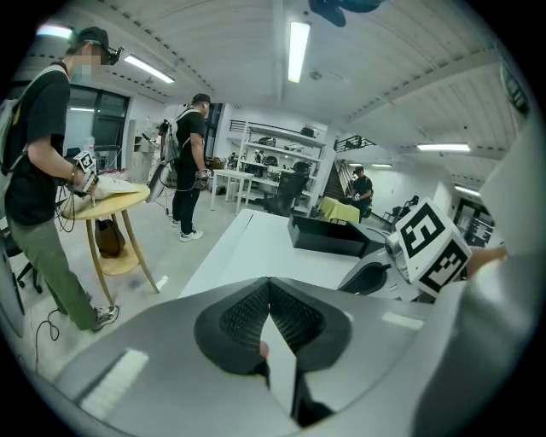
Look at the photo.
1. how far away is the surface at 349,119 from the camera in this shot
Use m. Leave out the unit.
2.64
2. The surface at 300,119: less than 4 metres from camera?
nope
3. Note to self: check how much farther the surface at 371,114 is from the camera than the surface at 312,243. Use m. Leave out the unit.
1.56
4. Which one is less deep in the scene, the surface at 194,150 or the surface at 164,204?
surface at 194,150
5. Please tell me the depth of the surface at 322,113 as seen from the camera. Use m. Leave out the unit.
2.79
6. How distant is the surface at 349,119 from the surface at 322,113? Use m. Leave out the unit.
0.73
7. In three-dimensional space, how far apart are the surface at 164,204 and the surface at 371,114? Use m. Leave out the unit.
4.63
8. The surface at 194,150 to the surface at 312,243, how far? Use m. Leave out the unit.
1.26
